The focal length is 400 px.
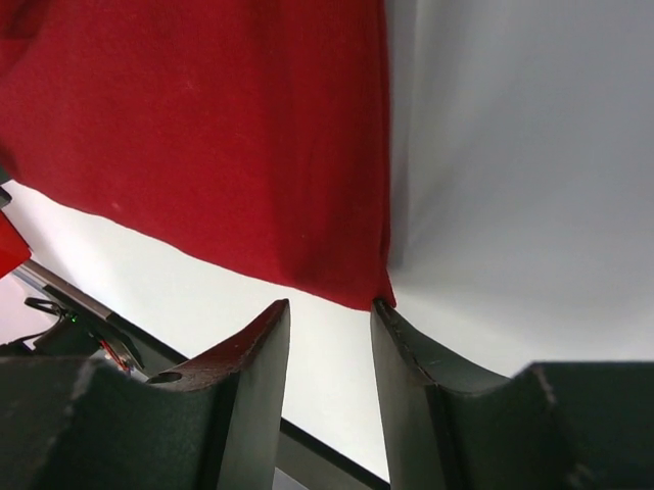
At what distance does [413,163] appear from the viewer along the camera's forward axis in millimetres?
142

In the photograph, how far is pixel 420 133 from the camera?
0.134 metres

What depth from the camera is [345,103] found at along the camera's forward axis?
133 millimetres

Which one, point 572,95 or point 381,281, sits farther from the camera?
point 381,281

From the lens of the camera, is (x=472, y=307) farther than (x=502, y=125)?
Yes

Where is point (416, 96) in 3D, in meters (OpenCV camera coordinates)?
(0.028, -0.047, 0.127)

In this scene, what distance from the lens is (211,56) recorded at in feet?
0.484

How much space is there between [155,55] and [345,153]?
0.299 ft

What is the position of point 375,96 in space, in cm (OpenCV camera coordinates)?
(1.5, -4.7, 12.7)

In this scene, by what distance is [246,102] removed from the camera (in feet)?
0.496

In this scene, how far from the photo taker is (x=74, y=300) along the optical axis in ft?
1.652

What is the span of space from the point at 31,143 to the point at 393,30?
25.1 centimetres

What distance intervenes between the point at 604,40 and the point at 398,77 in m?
0.054

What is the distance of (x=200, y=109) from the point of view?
6.51 inches

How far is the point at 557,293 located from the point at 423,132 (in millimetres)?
76

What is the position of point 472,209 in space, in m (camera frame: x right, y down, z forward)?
(0.050, -0.012, 0.141)

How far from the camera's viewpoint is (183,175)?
0.642 feet

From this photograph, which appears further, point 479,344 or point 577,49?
point 479,344

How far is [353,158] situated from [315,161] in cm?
1.6

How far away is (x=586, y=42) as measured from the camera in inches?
3.78

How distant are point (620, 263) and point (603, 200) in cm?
2.4
